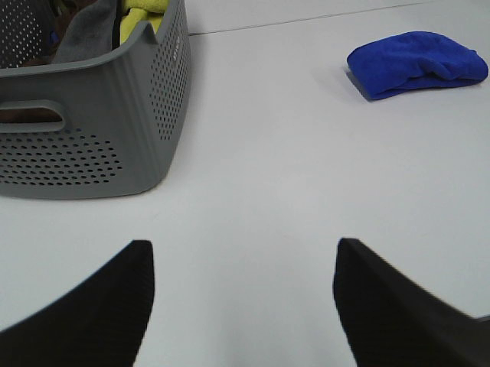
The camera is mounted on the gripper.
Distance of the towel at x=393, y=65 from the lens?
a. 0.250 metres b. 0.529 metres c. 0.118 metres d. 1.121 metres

b.

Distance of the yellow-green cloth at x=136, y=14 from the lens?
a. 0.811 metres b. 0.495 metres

b.

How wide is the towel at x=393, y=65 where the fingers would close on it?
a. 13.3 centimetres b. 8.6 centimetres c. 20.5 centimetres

b.

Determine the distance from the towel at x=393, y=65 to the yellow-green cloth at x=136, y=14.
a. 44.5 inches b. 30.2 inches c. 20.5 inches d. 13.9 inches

d.

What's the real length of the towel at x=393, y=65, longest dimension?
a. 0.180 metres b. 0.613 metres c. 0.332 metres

a.

